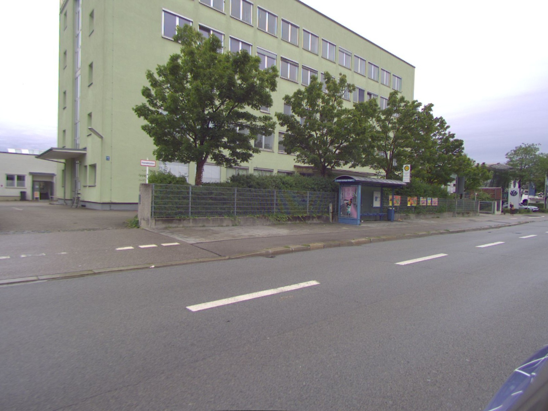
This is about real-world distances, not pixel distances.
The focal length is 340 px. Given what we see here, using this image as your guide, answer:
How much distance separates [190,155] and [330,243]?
22.3ft

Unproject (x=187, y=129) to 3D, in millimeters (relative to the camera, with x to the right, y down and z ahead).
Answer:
(-3776, -3183, 14616)

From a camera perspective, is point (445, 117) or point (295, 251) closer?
point (295, 251)

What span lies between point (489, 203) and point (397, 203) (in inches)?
1102

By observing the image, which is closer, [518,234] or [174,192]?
[174,192]

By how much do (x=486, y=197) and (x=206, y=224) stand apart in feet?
143

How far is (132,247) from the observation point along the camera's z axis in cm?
930

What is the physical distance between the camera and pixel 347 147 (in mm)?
20531

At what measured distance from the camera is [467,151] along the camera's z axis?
38.9m

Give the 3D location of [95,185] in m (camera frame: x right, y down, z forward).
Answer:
(-11.54, -1.24, 21.22)

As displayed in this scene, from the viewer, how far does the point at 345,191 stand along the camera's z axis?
1978 centimetres

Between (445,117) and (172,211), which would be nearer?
(172,211)

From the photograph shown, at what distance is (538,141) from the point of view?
184 ft

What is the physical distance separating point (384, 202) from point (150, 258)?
19.3 m

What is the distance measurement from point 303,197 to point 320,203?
3.46 feet

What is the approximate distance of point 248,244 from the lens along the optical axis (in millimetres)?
10758

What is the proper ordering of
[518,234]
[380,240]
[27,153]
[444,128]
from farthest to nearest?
[27,153]
[444,128]
[518,234]
[380,240]

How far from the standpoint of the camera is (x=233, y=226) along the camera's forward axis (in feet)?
48.6

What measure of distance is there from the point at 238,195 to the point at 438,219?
1782 centimetres

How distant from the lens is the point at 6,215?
13.9 meters

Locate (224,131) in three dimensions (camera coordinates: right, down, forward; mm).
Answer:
(-1998, -2889, 13629)

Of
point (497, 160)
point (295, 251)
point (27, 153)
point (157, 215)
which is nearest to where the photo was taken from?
point (295, 251)

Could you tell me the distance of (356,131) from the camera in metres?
21.1
